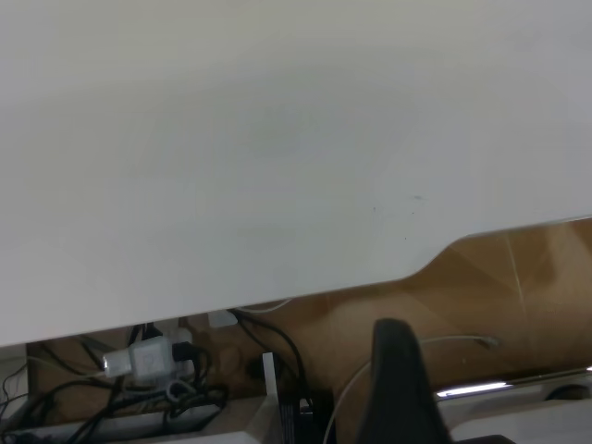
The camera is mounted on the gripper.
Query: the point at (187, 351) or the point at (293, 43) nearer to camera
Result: The nearer one is the point at (293, 43).
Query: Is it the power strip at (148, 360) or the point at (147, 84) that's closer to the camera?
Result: The point at (147, 84).
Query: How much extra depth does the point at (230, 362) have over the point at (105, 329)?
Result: by 72.0 cm
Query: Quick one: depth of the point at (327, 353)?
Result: The point at (327, 353) sits about 115.8 cm away.
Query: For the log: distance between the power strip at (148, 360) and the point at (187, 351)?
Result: ~8.6 cm
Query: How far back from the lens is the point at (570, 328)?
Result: Roughly 118.6 cm.
